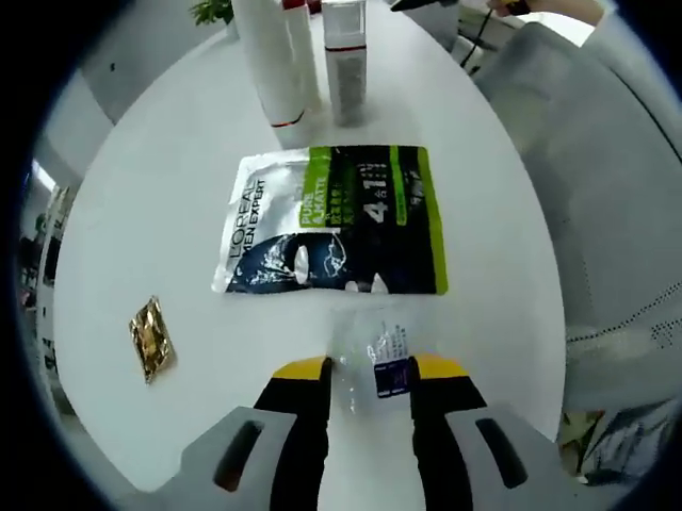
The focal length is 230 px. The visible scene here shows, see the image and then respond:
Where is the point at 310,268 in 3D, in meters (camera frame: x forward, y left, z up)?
(0.137, 0.032, -0.004)

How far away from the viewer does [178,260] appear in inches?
5.61

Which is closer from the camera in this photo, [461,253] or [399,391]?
[399,391]

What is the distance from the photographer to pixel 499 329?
0.129 m

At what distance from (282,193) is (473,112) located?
0.227m

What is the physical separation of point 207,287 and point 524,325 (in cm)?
23.4

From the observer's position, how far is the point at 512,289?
137mm

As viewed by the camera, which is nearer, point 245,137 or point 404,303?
point 404,303

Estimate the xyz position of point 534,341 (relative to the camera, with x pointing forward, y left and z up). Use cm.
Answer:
(12.5, -12.8, -5.8)

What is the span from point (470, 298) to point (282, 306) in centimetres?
12.1

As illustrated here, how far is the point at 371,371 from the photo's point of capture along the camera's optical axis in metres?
0.123

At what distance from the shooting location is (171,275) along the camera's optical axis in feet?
0.456

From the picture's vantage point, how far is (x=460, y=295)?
136mm

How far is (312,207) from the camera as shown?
0.149 meters

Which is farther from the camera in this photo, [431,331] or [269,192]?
[269,192]

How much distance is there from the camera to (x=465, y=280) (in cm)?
13.9

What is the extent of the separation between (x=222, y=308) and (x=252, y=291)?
0.029 meters
